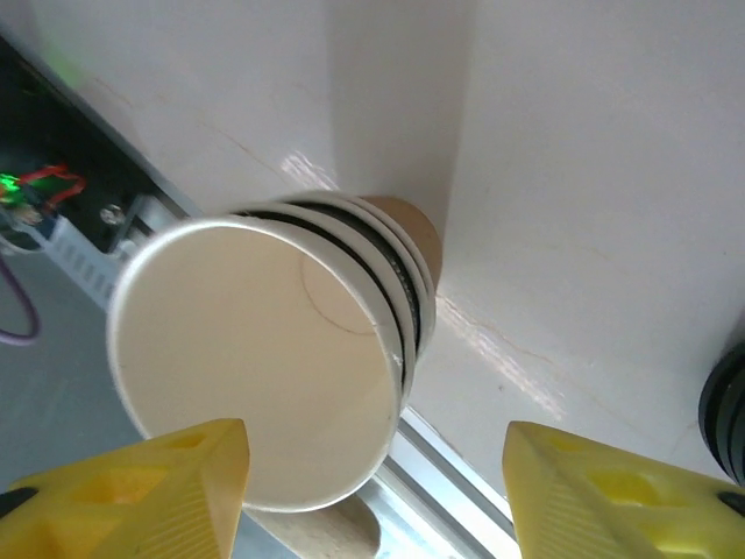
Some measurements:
From the camera's view, to sweep the cup at <274, 349> away from the gripper, do you sweep to the right?
A) yes
B) no
B
In image pixel coordinates, with x growing rightward, does the black lid at <728, 414> have a smaller x value than the cup at <274, 349>?
A) no
B) yes
A
